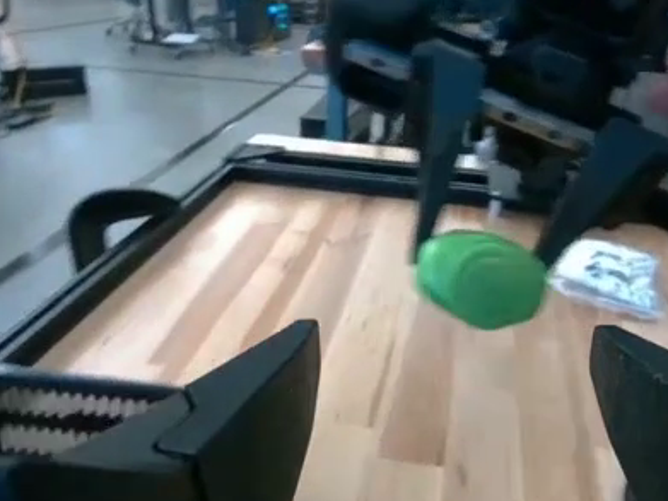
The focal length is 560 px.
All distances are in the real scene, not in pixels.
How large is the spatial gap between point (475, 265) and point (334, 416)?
237 millimetres

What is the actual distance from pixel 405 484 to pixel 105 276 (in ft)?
0.98

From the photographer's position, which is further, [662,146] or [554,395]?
[554,395]

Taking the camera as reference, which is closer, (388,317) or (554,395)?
(554,395)

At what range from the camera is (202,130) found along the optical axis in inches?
140.06

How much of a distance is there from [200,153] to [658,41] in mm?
3171

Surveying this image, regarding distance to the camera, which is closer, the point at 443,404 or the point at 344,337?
the point at 443,404

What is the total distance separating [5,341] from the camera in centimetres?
38.8

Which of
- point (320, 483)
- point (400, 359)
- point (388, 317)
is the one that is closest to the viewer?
point (320, 483)

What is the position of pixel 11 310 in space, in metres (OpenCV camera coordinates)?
(-1.021, 0.193, 1.907)

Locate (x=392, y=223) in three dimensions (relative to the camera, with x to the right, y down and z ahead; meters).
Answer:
(0.064, -0.029, 0.592)

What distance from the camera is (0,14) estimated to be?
454.4 centimetres

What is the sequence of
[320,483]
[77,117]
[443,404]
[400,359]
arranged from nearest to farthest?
[320,483]
[443,404]
[400,359]
[77,117]

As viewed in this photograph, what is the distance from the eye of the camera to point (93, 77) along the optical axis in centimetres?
468.5

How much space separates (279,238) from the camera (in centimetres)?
56.0

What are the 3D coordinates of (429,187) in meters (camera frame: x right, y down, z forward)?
(0.035, -0.023, 0.199)

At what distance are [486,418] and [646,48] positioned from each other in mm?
231

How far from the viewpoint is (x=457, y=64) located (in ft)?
0.67

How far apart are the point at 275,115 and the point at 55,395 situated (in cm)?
361.5

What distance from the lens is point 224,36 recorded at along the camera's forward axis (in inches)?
211.36

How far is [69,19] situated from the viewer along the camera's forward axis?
552.5 centimetres

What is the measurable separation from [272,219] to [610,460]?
1.323ft

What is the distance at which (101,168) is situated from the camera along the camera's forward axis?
3.05m
